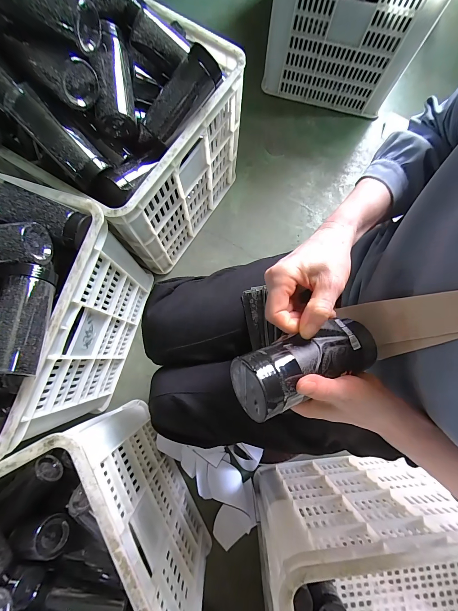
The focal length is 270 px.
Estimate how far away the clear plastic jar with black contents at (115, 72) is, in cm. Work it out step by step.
Opposite edges: (105, 20), (118, 139)
True size ≈ 20.1 cm
Apparent size = √((118 - 105)² + (139 - 20)²) = 120 px
Distance = focal length · true size / apparent size = 270 · 20.1 / 120 = 45.2 cm
